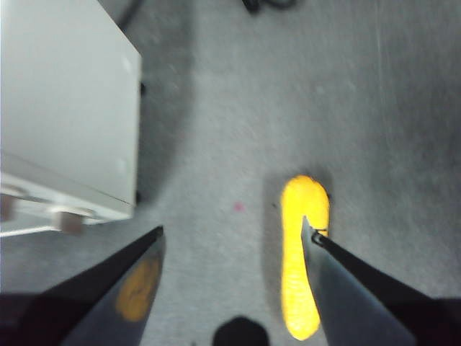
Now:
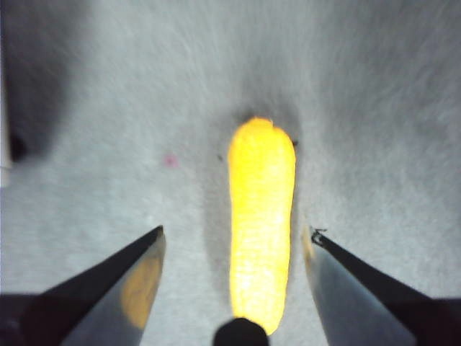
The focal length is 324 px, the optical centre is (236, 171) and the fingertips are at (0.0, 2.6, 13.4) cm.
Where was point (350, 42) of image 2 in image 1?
[365, 130]
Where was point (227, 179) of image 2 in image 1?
[279, 219]
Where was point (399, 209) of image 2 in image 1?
[408, 245]
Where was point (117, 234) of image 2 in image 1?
[196, 259]
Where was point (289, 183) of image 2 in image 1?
[323, 217]
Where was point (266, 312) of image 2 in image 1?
[306, 319]
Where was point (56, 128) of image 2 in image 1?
[162, 185]
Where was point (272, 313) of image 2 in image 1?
[310, 320]
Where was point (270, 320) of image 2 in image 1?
[308, 326]
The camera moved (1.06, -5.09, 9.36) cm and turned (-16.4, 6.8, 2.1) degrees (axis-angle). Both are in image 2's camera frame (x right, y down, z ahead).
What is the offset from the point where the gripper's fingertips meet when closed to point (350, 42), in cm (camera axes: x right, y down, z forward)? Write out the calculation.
In image 1: (365, 130)
Lens distortion: small
Corrected for the turn = (365, 130) rotated by (16.4, -6.8, -2.1) degrees = (327, 29)
Shift in x = 327 − 350 = -23 px
Pixels from centre = 327 − 236 = 91 px
Depth = (focal length × move right − pixels from centre × move ahead) ÷ shift = (324 × 1.06 − 91 × 9.36) ÷ (-23) = (343.44 − 851.76) ÷ (-23) = -508.32 ÷ (-23) = 22.1 cm
Right of the camera = (x − centre x) × depth ÷ focal length = (350 − 236) × 22.1 ÷ 324 = 7.8 cm
Down from the camera = (y − centre y) × depth ÷ focal length = (42 − 171) × 22.1 ÷ 324 = -8.8 cm
Offset = (right, down, depth) − fingertips = (7.8, -8.8, 22.1) − (0.0, 2.6, 13.4) = (7.8, -11.4, 8.7) cm
Between the fingers? no
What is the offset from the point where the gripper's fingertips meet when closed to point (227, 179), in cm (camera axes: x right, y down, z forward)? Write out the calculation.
In image 1: (279, 219)
Lens distortion: small
Corrected for the turn = (279, 219) rotated by (16.4, -6.8, -2.1) degrees = (240, 125)
Shift in y = 125 − 179 = -54 px
Pixels from centre = 125 − 171 = -46 px
Depth = (focal length × move down − pixels from centre × move ahead) ÷ shift = (324 × (-5.09) − (-46) × 9.36) ÷ (-54) = (-1649.16 − (-430.56)) ÷ (-54) = -1218.6 ÷ (-54) = 22.6 cm
Right of the camera = (x − centre x) × depth ÷ focal length = (227 − 236) × 22.6 ÷ 324 = -0.6 cm
Down from the camera = (y − centre y) × depth ÷ focal length = (179 − 171) × 22.6 ÷ 324 = 0.6 cm
Offset = (right, down, depth) − fingertips = (-0.6, 0.6, 22.6) − (0.0, 2.6, 13.4) = (-0.6, -2.0, 9.2) cm
Between the fingers? no
